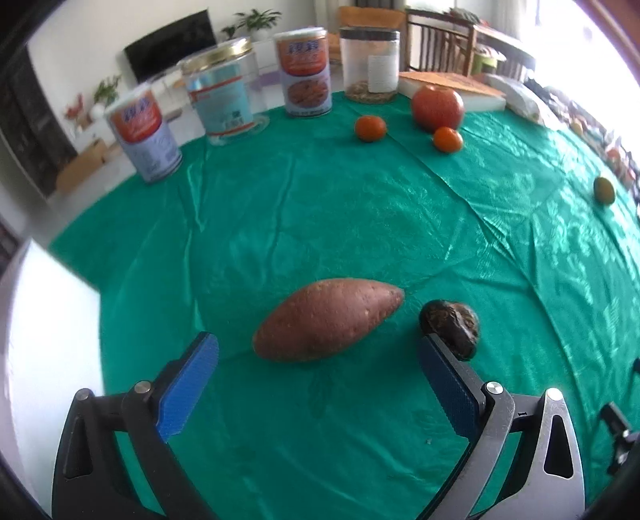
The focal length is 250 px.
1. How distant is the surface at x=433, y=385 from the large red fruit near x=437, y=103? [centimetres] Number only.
27.7
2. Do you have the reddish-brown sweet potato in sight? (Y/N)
Y
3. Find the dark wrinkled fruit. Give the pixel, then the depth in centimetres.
x=451, y=324, 10.9 centimetres
